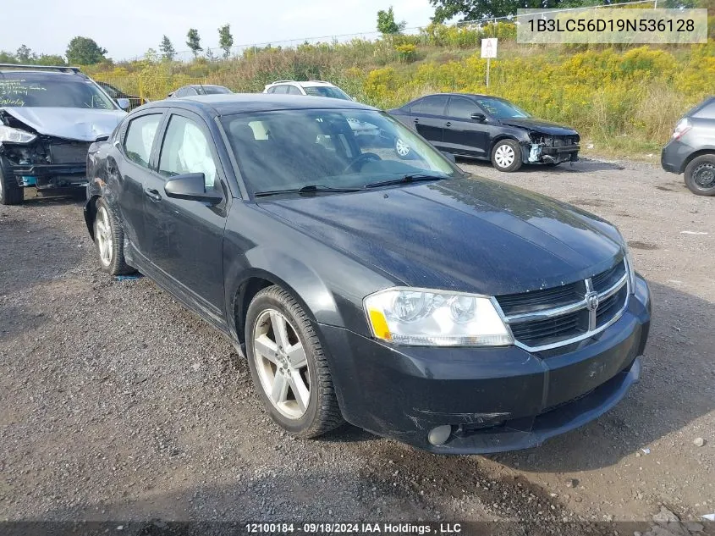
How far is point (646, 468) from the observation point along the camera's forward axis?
2668 millimetres

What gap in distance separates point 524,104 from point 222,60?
3076cm

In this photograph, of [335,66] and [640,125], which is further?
[335,66]

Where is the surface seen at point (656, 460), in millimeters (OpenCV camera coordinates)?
(1453, 934, 2729)

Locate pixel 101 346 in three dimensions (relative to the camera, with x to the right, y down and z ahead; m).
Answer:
(-1.78, 0.55, 3.89)

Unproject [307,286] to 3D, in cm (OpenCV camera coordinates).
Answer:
(-22, 8, 252)

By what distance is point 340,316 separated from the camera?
2.39 metres

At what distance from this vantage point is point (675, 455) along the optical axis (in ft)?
9.09

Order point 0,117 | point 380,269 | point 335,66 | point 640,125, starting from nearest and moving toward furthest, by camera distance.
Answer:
1. point 380,269
2. point 0,117
3. point 640,125
4. point 335,66

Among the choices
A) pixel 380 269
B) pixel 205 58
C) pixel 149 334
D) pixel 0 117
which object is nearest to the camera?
pixel 380 269

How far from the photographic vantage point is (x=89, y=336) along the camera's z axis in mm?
4039

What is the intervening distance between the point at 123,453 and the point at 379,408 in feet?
4.43

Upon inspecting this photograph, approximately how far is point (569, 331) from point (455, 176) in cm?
171

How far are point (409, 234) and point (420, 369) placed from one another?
2.42 feet

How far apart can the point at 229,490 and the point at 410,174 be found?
2.16 metres

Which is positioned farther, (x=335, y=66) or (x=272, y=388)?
(x=335, y=66)

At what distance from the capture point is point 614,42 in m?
27.0

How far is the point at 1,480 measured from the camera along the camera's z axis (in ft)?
8.41

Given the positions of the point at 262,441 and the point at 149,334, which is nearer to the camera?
the point at 262,441

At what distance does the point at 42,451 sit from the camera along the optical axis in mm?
2773

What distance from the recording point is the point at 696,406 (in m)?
3.18

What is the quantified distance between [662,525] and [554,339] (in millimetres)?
877

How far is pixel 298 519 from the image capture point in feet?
7.69
